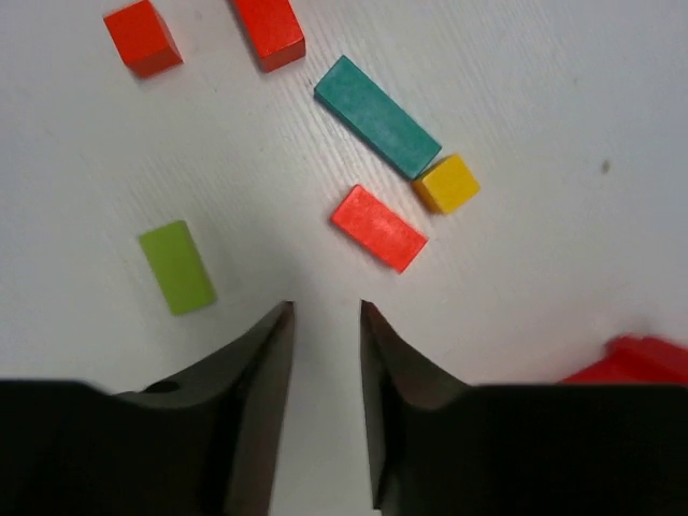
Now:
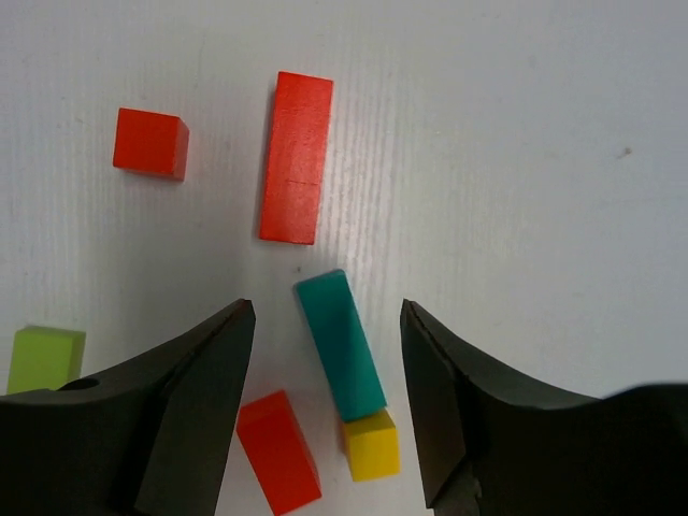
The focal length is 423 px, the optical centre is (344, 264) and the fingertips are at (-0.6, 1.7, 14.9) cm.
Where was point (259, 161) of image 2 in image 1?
[230, 11]
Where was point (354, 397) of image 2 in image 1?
[412, 157]
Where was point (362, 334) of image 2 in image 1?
[389, 99]
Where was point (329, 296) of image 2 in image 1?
[345, 84]
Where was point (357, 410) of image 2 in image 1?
[419, 166]
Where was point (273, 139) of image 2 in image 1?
out of view
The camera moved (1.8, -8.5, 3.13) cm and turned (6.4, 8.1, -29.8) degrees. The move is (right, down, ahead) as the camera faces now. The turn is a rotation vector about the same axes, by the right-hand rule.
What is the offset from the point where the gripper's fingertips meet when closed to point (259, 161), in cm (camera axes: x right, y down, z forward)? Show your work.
In image 1: (230, 11)
Lens distortion: small
With the camera's turn undone = (230, 11) rotated by (-6.4, -8.1, 29.8) degrees = (302, 28)
Disparity in y = 28 − 161 = -133 px
Pixels from centre = 28 − 264 = -236 px
Depth = (focal length × move down − pixels from centre × move ahead) / disparity = (423 × (-8.5) − (-236) × 3.13) / (-133) = (-3595.5 − (-738.68)) / (-133) = -2856.82 / (-133) = 21.5 cm
Right of the camera = (x − centre x) × depth / focal length = (259 − 344) × 21.5 / 423 = -4.3 cm
Down from the camera = (y − centre y) × depth / focal length = (161 − 264) × 21.5 / 423 = -5.2 cm
From the fingertips = (right, down, depth) − fingertips = (-4.3, -5.2, 21.5) − (-0.6, 1.7, 14.9) = (-3.7, -6.9, 6.6) cm
Would the fingertips close on that exact spot? no
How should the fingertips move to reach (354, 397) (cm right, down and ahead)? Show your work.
In image 1: (412, 157)
Lens distortion: small
With the camera's turn undone = (412, 157) rotated by (-6.4, -8.1, 29.8) degrees = (384, 237)
Disparity in y = 237 − 397 = -160 px
Pixels from centre = 237 − 264 = -27 px
Depth = (focal length × move down − pixels from centre × move ahead) / disparity = (423 × (-8.5) − (-27) × 3.13) / (-160) = (-3595.5 − (-84.51)) / (-160) = -3510.99 / (-160) = 21.9 cm
Right of the camera = (x − centre x) × depth / focal length = (354 − 344) × 21.9 / 423 = 0.5 cm
Down from the camera = (y − centre y) × depth / focal length = (397 − 264) × 21.9 / 423 = 6.9 cm
From the fingertips = (right, down, depth) − fingertips = (0.5, 6.9, 21.9) − (-0.6, 1.7, 14.9) = (1.1, 5.2, 7.0) cm
Would the fingertips close on that exact spot? no
